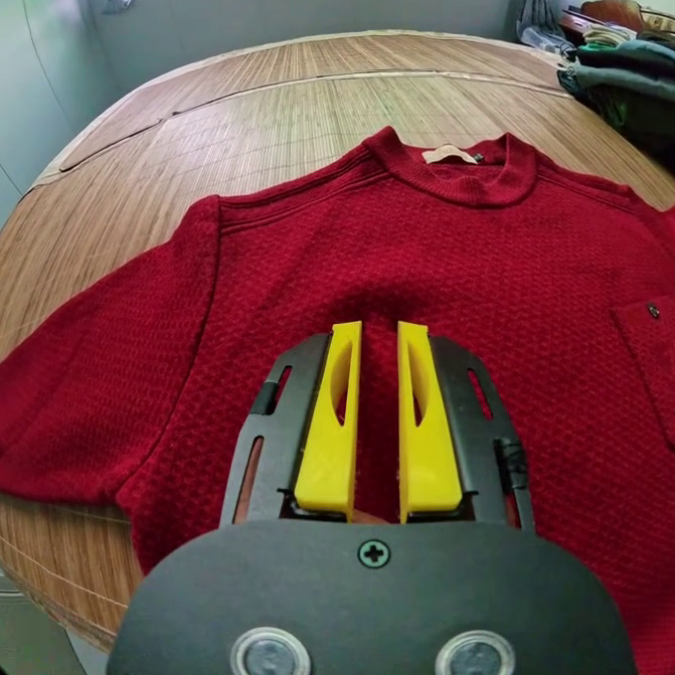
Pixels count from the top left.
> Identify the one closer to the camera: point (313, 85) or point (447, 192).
point (447, 192)
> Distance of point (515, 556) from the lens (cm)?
4.0 cm
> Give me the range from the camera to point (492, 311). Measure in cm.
16.7 cm
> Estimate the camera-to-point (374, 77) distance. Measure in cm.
39.0 cm
